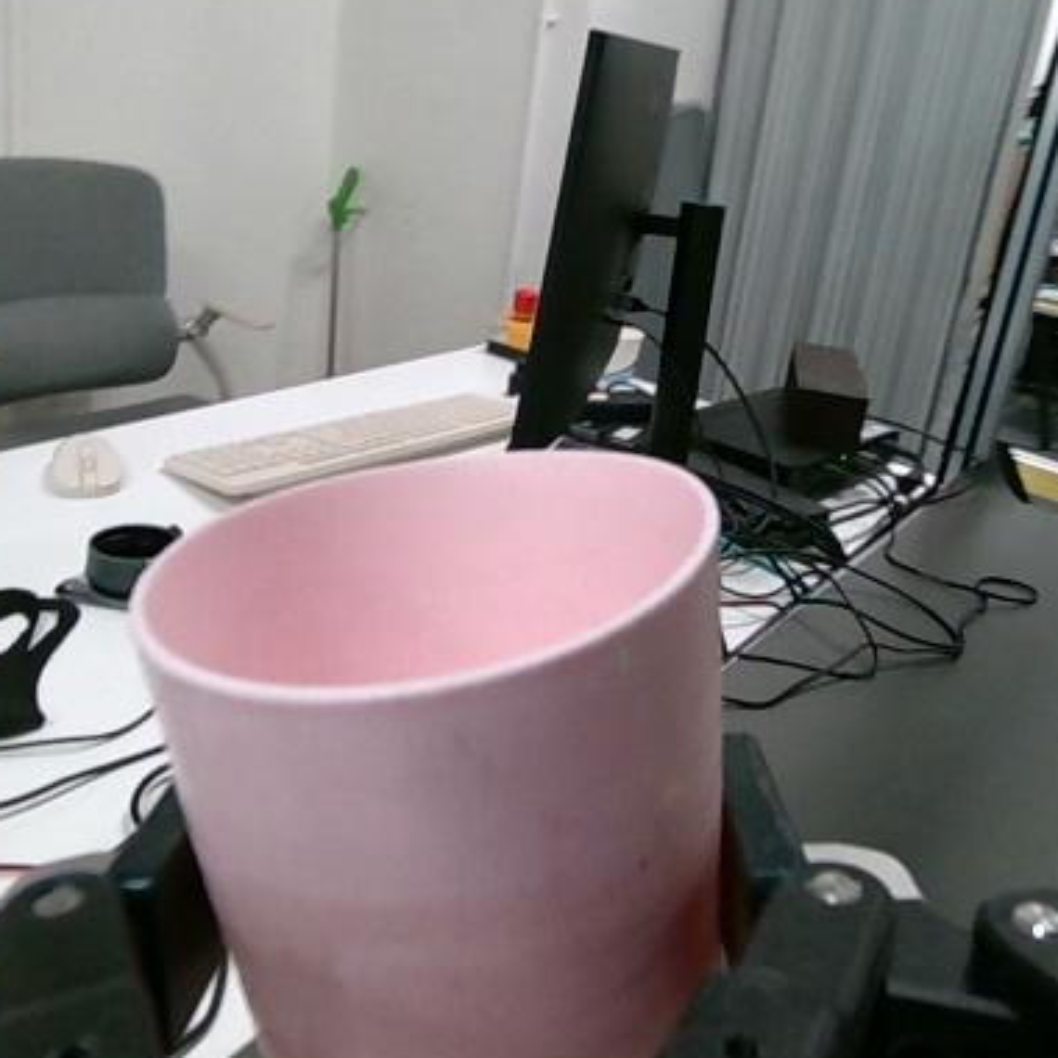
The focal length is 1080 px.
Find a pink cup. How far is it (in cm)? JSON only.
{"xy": [405, 730], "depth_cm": 9.4}
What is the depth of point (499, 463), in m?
0.158
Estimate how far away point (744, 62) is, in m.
2.570
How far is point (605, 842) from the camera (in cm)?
10.5
